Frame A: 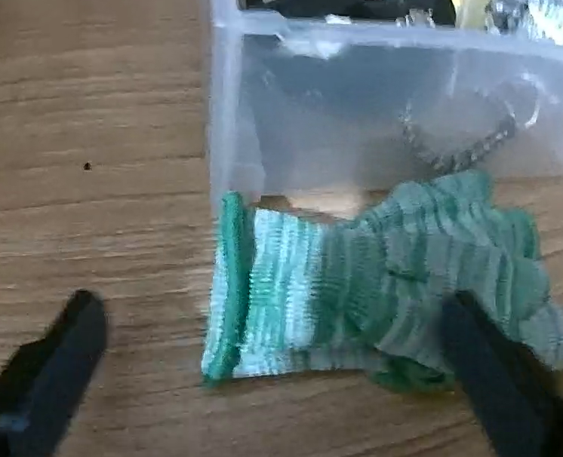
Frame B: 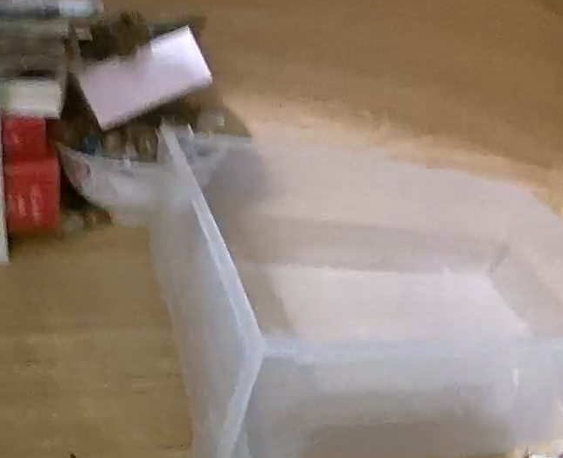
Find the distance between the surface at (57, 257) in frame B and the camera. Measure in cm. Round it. 28
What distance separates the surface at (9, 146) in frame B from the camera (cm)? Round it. 24
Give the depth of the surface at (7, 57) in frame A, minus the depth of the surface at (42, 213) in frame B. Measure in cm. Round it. -9
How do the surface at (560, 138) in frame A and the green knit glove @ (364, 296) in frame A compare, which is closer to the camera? green knit glove @ (364, 296) in frame A
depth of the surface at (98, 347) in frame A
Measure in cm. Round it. 11
